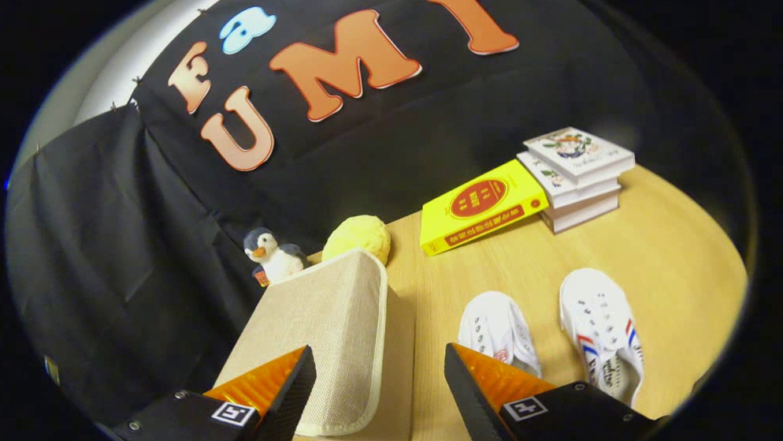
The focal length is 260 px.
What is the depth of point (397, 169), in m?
0.748
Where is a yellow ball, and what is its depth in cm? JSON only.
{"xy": [363, 233], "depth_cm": 53.1}
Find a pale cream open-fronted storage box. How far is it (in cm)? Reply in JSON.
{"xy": [332, 310], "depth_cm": 26.3}
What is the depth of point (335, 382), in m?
0.177
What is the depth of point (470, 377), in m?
0.100
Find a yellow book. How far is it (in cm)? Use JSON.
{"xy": [496, 199], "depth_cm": 44.7}
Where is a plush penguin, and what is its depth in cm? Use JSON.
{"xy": [283, 260], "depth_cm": 68.0}
